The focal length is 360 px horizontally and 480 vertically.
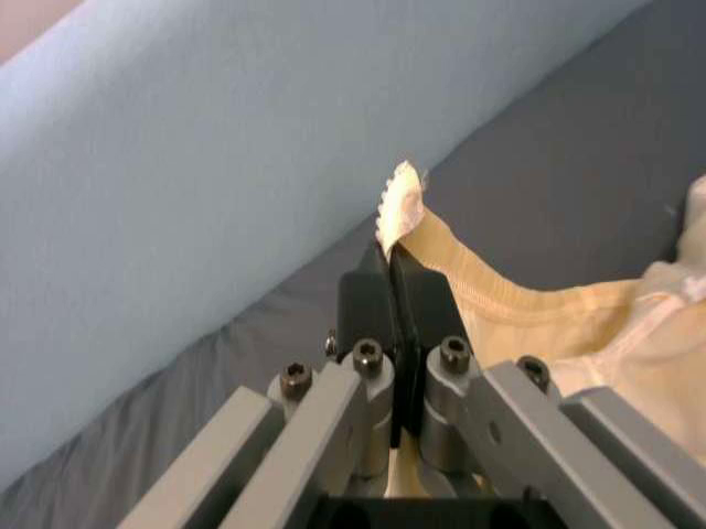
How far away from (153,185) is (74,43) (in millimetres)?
140

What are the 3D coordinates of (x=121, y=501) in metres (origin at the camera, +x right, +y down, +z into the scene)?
(-0.331, 0.256, 0.519)

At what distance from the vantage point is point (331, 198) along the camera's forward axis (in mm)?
595

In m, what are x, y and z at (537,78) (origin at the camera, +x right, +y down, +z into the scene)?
(0.329, -0.247, 0.622)

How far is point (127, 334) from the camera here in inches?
23.00

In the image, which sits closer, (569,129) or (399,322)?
(399,322)

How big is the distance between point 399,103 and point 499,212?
0.632 ft

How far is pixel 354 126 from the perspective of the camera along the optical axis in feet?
1.780

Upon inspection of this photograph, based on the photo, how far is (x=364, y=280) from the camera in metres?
0.117

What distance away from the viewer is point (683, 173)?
0.434 meters

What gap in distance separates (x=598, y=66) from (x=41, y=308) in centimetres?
88.7

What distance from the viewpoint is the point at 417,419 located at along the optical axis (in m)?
0.100

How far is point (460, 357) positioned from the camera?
3.48 inches

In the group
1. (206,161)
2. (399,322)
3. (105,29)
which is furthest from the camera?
(206,161)

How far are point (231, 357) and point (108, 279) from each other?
19.6 centimetres

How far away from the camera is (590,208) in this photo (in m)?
0.458

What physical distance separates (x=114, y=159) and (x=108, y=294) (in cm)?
17.4

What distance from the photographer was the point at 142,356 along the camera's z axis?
61.9 cm

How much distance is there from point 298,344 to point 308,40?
12.37 inches

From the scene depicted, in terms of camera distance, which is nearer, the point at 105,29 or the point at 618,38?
the point at 105,29

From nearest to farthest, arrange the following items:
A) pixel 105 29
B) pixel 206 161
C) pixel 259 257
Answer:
pixel 105 29 → pixel 206 161 → pixel 259 257

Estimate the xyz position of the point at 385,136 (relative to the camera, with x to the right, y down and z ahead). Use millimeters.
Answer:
(57, -157, 573)
